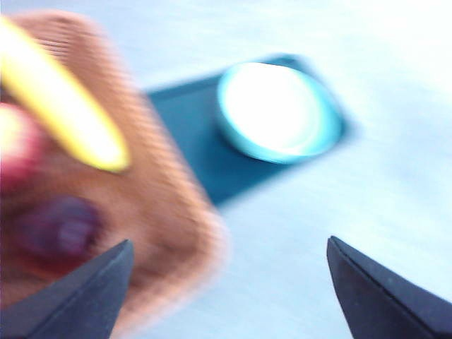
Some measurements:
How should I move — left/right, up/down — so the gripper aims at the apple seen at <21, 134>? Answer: 154 millimetres left, 13 millimetres up
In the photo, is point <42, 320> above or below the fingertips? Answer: below
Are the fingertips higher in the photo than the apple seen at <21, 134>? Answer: no
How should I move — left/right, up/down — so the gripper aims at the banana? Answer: 159 millimetres left, 45 millimetres up
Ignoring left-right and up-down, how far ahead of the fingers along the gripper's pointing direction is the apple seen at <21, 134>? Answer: 124 millimetres
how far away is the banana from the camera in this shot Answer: 267 millimetres
